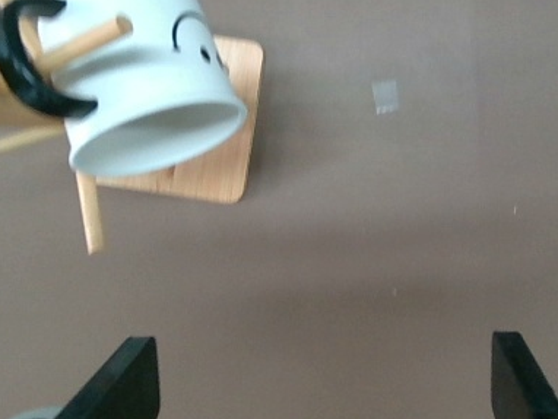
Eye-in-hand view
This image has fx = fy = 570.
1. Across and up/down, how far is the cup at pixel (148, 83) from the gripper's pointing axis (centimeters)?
Aligning the claw with the cup at pixel (148, 83) in the end effector's frame takes 9.5 centimeters to the left and 7.6 centimeters up.
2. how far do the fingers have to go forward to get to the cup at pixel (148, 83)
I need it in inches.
Estimated 4.7 inches.
